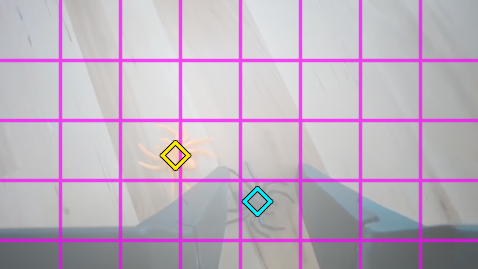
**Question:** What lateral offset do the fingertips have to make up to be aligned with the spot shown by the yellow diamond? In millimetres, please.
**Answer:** 40 mm to the left

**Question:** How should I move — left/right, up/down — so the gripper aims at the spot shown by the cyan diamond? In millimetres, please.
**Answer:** 5 mm to the left; 7 mm down

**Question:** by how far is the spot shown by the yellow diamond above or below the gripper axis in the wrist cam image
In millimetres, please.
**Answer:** 9 mm up

